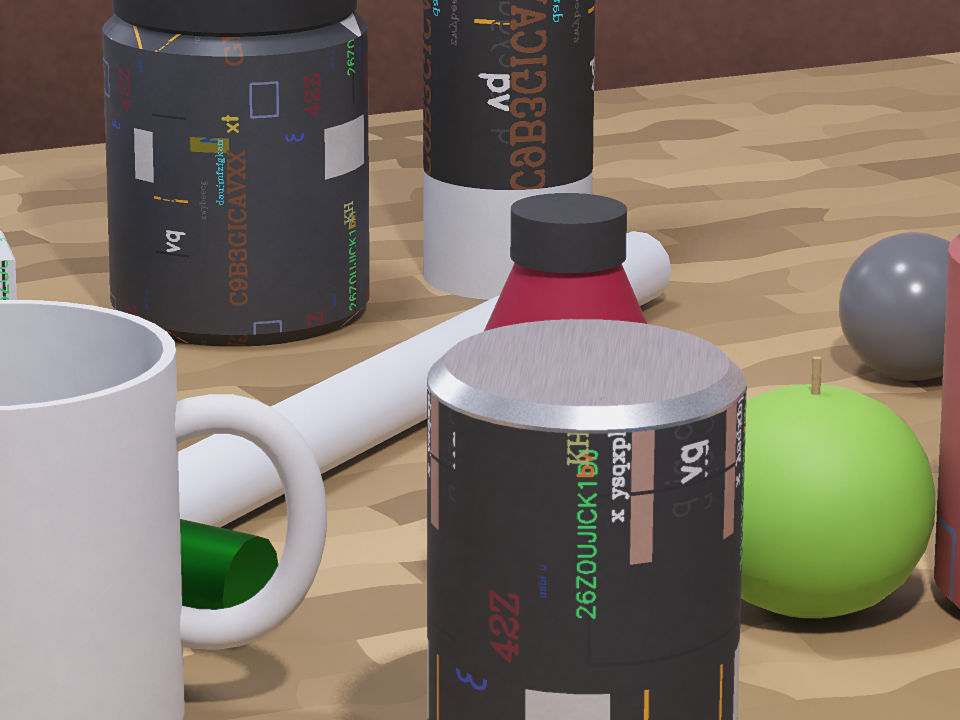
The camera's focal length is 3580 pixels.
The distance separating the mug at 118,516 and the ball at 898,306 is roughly 36 centimeters.
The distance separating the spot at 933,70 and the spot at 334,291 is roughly 47 centimeters.
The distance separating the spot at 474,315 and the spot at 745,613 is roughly 21 centimeters.
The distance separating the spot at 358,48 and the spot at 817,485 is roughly 32 centimeters.
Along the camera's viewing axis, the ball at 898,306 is 114 centimeters out.
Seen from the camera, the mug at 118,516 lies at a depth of 86 centimeters.
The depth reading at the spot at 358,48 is 119 centimeters.
